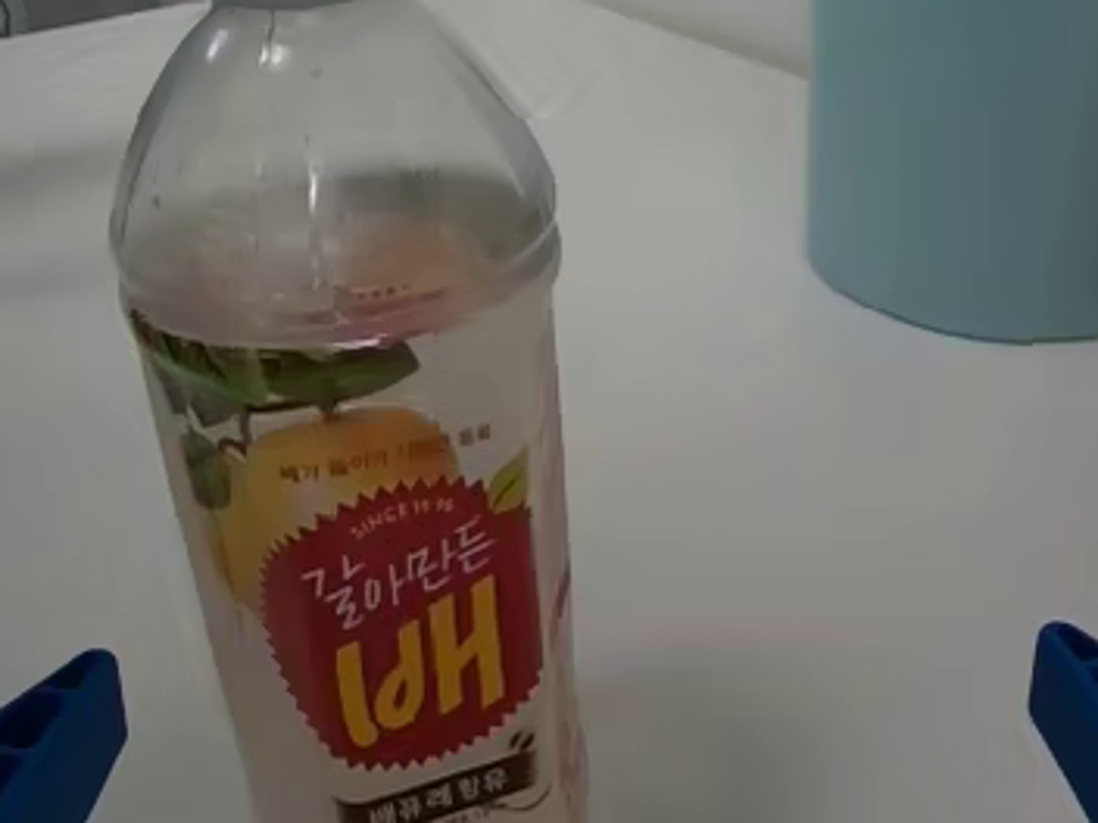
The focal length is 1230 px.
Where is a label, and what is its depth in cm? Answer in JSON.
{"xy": [382, 590], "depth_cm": 19.0}
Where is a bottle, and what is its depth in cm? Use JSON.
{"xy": [335, 279], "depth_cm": 16.5}
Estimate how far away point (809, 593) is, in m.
0.323
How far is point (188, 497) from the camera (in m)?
0.191
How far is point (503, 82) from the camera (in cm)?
70.7
